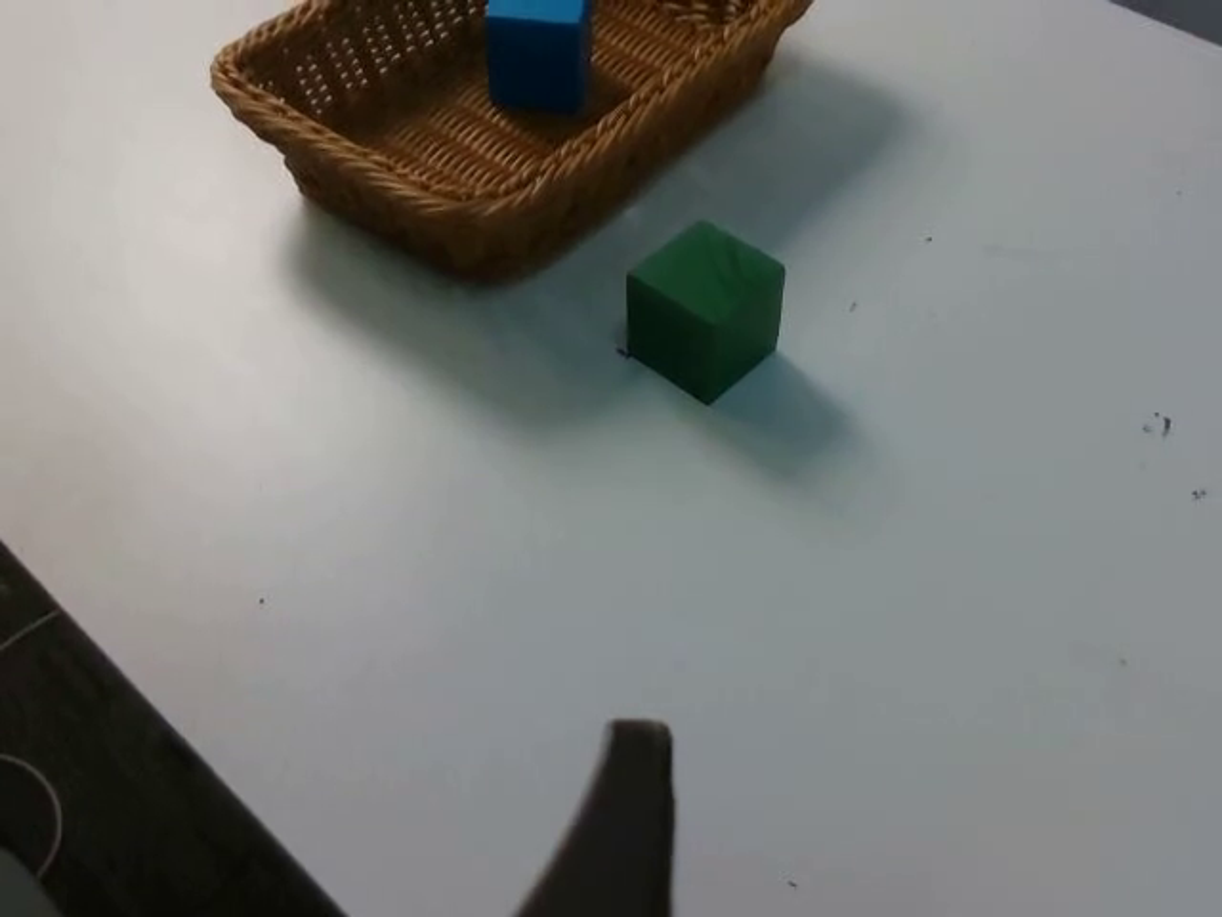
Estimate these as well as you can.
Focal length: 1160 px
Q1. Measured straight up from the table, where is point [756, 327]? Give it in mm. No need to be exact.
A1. 27mm

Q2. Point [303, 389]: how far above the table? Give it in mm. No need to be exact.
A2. 0mm

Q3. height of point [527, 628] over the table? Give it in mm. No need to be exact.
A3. 0mm

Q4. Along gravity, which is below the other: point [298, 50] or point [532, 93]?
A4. point [532, 93]

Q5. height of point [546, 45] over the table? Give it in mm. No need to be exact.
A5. 52mm

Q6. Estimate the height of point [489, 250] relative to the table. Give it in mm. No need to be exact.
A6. 27mm

